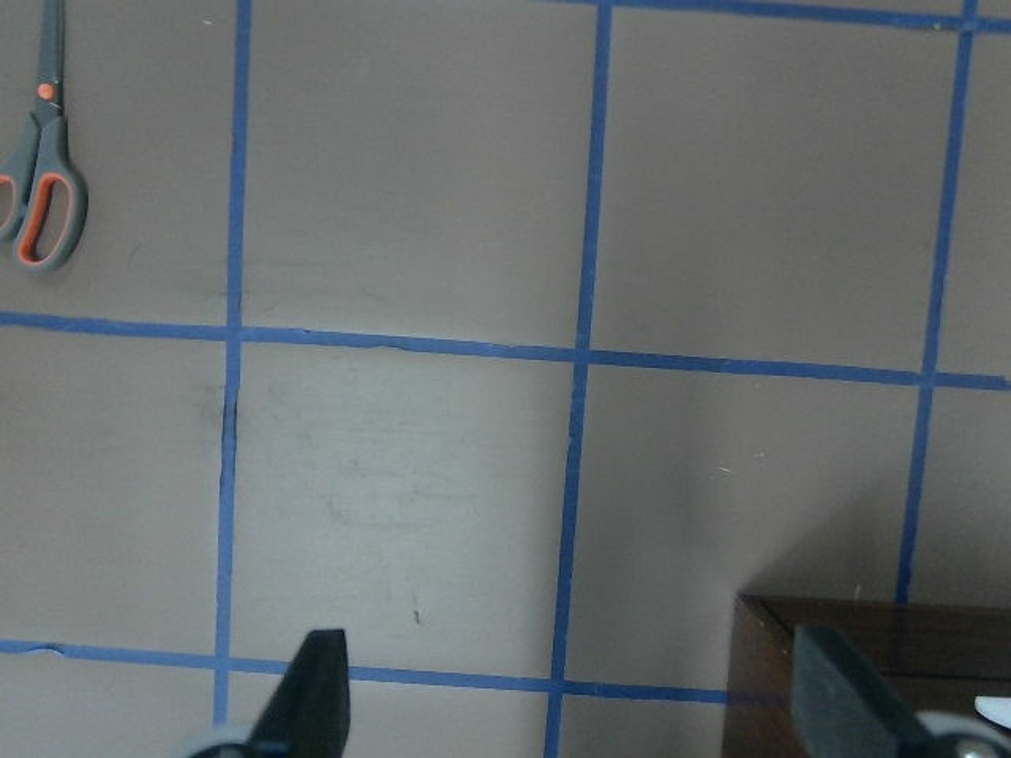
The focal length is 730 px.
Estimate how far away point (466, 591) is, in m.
0.52
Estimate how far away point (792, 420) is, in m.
0.51
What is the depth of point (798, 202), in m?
0.50
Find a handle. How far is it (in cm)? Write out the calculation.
Location: (54, 169)
Opposite edges: (32, 189), (86, 202)
Size in pixels = sqrt((86 - 32)**2 + (202 - 189)**2) = 56 px
Real size ~ 3.7 cm
Distance = focal length * real size / size in pixels = 730 * 3.7 / 56 = 48.2 cm
